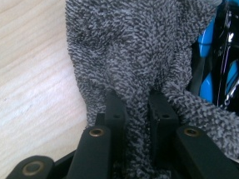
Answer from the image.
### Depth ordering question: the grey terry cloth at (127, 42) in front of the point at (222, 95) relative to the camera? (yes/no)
yes

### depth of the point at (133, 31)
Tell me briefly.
3.2 inches, roughly.

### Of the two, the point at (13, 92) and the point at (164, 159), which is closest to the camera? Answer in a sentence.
The point at (164, 159) is nearer.

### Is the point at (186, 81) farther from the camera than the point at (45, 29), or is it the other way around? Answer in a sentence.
That would be the point at (45, 29).

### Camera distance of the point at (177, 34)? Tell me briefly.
3.7 inches from the camera.

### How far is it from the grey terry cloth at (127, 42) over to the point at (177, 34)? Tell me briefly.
Close to 1.2 inches.

